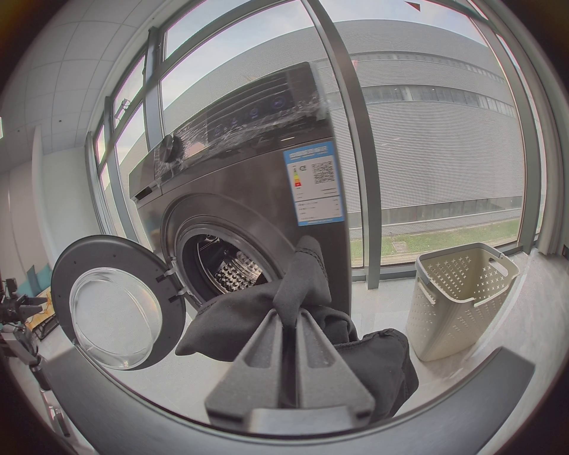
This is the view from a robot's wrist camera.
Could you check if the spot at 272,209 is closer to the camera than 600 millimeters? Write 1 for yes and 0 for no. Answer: 1
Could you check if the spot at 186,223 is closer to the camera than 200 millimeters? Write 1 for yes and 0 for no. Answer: 0
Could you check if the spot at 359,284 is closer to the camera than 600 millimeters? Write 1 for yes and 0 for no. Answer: 0
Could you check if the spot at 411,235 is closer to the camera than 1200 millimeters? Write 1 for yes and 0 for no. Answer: 1
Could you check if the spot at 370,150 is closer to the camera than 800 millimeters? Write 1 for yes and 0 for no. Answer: 1
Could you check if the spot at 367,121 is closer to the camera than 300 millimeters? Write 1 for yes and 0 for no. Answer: 0
